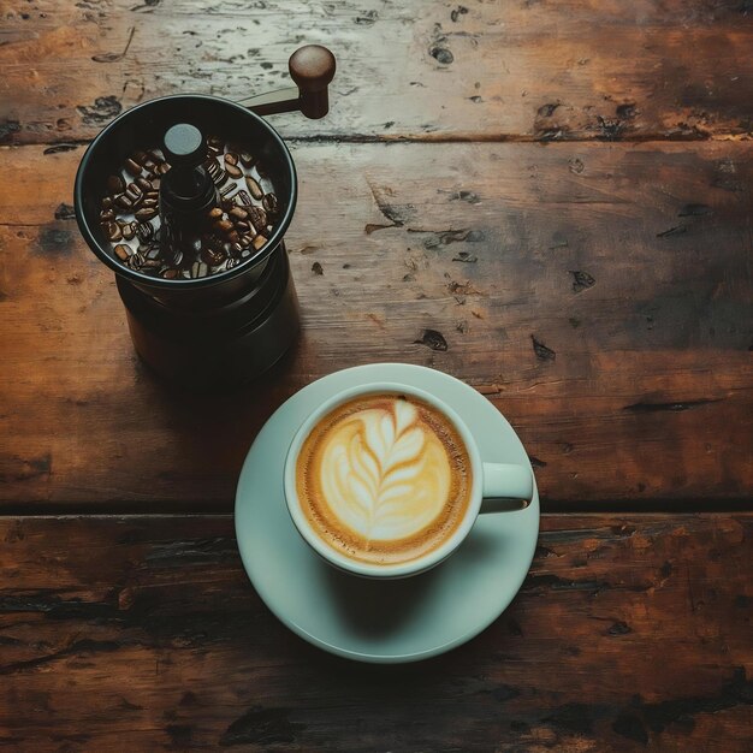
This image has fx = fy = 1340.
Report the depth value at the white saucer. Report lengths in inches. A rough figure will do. 26
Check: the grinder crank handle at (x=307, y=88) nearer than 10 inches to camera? No
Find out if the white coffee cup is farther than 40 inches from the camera No
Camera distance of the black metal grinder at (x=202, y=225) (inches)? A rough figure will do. 25
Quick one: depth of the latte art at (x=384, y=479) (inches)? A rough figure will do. 26
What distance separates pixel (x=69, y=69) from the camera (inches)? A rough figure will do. 30
